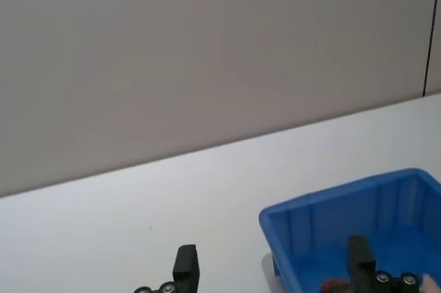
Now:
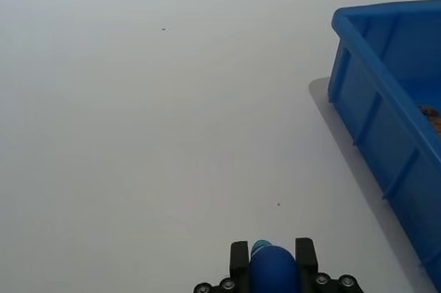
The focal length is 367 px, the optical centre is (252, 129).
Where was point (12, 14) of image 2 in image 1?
[41, 227]
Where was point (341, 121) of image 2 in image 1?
[287, 291]
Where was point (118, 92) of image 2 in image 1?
[113, 287]
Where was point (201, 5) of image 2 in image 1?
[182, 194]
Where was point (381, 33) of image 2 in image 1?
[301, 220]
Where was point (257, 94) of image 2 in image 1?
[220, 273]
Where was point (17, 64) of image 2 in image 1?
[41, 273]
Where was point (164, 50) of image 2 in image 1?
[151, 243]
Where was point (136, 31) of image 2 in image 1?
[130, 228]
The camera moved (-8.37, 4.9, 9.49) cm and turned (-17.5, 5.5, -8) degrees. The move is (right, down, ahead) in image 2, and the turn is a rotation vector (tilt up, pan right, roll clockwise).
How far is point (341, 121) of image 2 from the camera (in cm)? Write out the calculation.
Match in image 1: (287, 291)
Lens distortion: small
With the camera's turn undone = (287, 291) rotated by (17.5, -5.5, 8) degrees = (237, 170)
Parallax in x = 237 - 341 = -104 px
Pixels from centre = 237 - 252 = -15 px
Depth = (focal length * move right - pixels from centre * move ahead) / parallax = (367 * (-8.37) - (-15) * 9.49) / (-104) = (-3071.79 - (-142.35)) / (-104) = -2929.44 / (-104) = 28.2 cm
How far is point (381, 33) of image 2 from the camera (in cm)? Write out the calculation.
Match in image 1: (301, 220)
Lens distortion: small
With the camera's turn undone = (301, 220) rotated by (17.5, -5.5, 8) degrees = (259, 109)
Parallax in x = 259 - 381 = -122 px
Pixels from centre = 259 - 252 = 7 px
Depth = (focal length * move right - pixels from centre * move ahead) / parallax = (367 * (-8.37) - 7 * 9.49) / (-122) = (-3071.79 - 66.43) / (-122) = -3138.22 / (-122) = 25.7 cm
